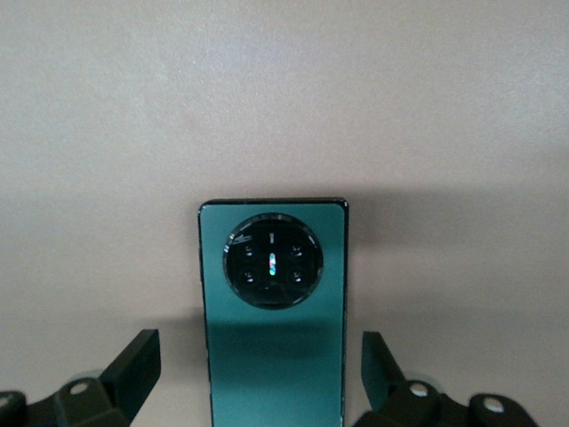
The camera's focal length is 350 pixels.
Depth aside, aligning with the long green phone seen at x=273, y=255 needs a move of 0 centimetres to the right and 4 centimetres up.
